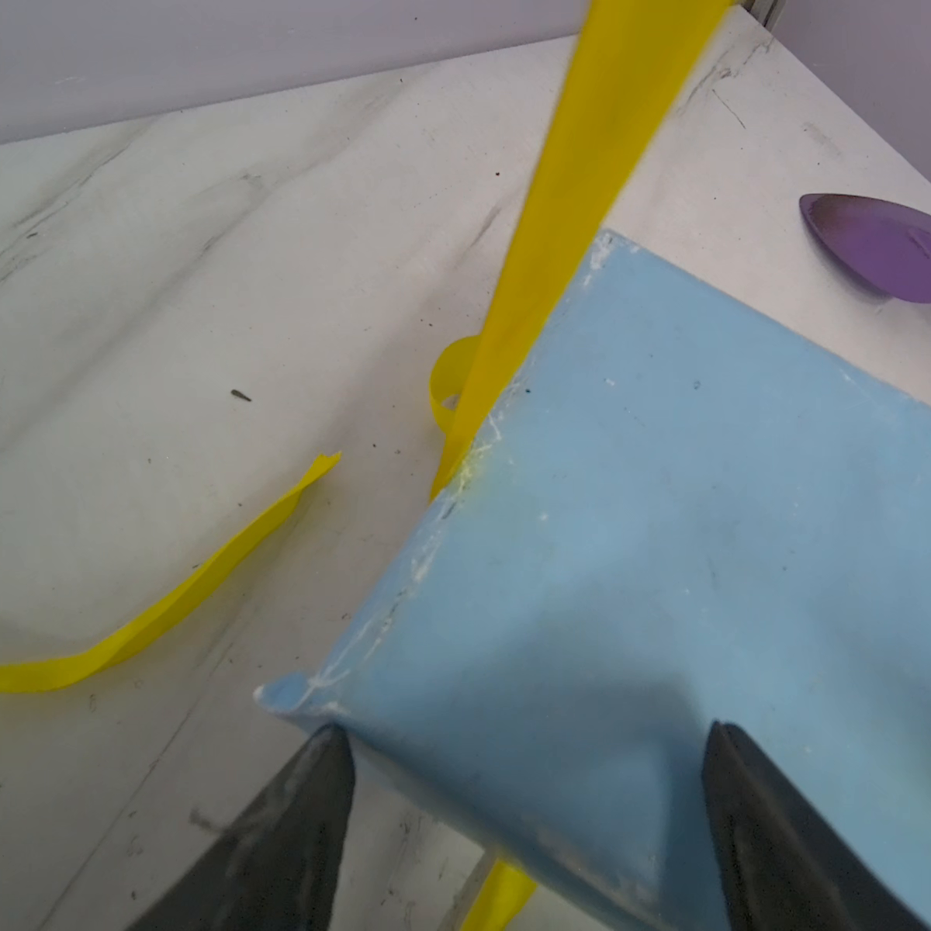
If I widen the canvas only on the side where the purple trowel lies relative to the gripper, do I extend the left or right edge? Answer: right
To grab the purple trowel, should the operator jog the gripper to the left or right, as seen in the camera image? Answer: right
